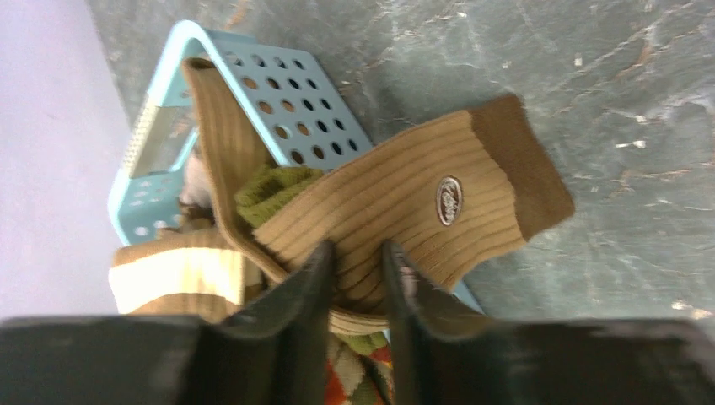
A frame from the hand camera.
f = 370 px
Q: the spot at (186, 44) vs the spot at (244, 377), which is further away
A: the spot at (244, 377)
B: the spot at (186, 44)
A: B
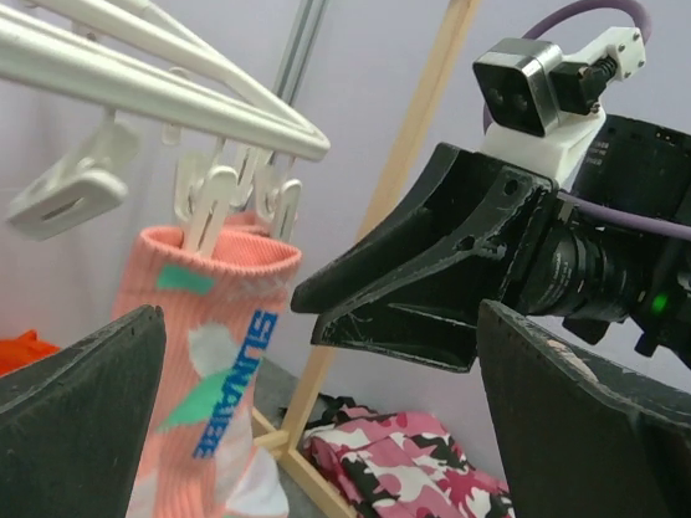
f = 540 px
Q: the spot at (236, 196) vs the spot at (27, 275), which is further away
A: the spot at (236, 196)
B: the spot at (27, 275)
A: B
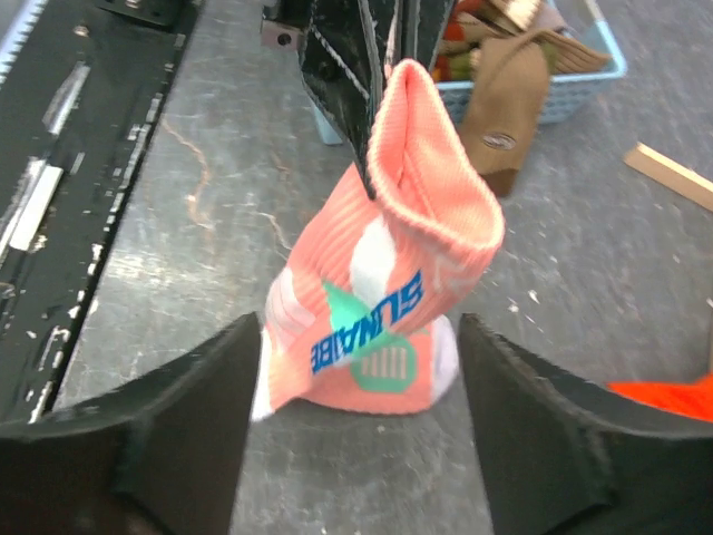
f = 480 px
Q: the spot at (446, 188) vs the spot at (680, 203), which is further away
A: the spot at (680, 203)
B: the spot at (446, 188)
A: A
